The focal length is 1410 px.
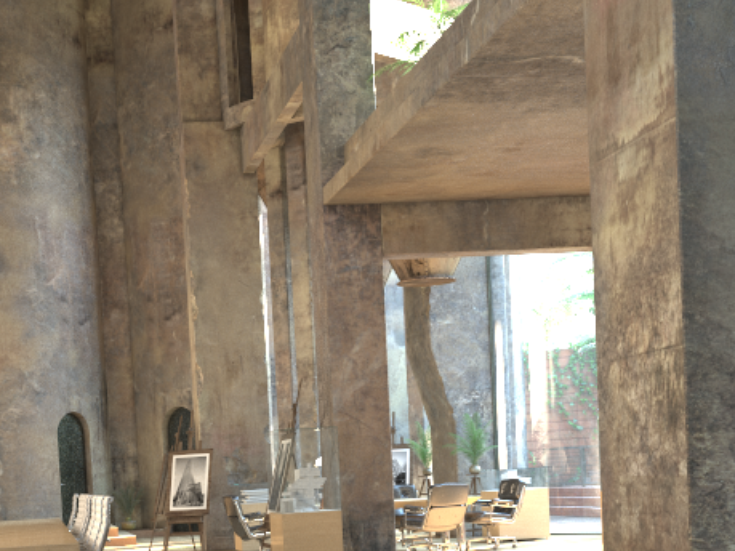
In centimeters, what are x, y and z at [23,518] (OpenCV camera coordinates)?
(-670, 462, 2679)

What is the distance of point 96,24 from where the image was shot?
3048cm

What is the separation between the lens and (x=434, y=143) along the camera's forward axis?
500 inches

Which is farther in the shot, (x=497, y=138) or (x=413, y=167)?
(x=413, y=167)

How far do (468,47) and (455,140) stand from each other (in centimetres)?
237

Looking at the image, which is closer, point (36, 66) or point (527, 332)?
point (527, 332)

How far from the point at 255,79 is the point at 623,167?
45.8 feet

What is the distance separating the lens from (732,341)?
7.45 m

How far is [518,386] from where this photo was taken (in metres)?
32.9

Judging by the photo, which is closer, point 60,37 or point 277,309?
point 277,309

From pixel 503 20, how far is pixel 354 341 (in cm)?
587

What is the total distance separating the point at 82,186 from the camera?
2922 cm

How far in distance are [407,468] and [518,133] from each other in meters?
12.6

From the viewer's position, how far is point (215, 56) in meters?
22.3

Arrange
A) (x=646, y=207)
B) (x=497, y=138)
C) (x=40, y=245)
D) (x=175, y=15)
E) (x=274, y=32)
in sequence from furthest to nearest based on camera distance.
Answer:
1. (x=40, y=245)
2. (x=175, y=15)
3. (x=274, y=32)
4. (x=497, y=138)
5. (x=646, y=207)

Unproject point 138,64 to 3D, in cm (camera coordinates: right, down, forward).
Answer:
(-466, -419, 2964)

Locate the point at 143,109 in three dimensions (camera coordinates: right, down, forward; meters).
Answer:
(-4.56, -3.31, 29.48)

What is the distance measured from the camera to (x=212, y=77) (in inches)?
876

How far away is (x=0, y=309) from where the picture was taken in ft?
89.5

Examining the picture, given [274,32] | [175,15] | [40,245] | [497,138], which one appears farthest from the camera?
[40,245]

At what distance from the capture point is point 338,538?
13.7 meters

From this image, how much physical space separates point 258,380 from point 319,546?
8214 millimetres

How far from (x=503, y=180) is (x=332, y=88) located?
209 centimetres
